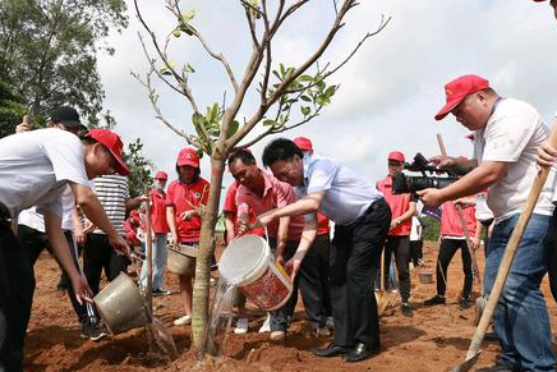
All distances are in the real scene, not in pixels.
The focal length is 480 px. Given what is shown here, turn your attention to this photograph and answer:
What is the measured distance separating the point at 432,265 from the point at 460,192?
42.6 ft

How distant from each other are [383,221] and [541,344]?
1.53 m

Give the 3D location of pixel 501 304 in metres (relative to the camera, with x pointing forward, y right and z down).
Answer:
(2.98, 1.38, 0.74)

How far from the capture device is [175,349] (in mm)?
3678

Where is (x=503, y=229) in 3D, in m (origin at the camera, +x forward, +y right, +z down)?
(3.07, 1.43, 0.28)

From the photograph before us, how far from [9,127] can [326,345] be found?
18.6 metres

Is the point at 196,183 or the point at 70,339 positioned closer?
the point at 70,339

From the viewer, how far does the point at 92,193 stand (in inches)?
113

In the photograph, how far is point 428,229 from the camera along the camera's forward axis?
37.5 m

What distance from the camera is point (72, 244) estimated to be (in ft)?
14.8

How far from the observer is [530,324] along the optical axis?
2.72m

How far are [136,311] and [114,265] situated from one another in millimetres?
1860

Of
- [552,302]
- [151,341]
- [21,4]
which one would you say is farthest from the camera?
[21,4]

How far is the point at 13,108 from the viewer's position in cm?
1907

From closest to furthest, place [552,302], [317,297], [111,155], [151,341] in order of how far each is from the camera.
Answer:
[111,155] → [151,341] → [317,297] → [552,302]

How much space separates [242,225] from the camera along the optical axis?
15.0 ft

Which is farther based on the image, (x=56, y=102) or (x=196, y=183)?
(x=56, y=102)

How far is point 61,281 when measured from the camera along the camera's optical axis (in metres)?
7.23

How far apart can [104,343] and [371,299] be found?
2293mm

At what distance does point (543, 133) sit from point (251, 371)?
233cm

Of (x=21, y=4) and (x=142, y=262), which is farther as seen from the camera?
(x=21, y=4)

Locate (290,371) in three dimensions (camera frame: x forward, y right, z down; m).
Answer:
(3.24, 0.08, 1.26)

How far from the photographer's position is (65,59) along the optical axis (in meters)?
23.2
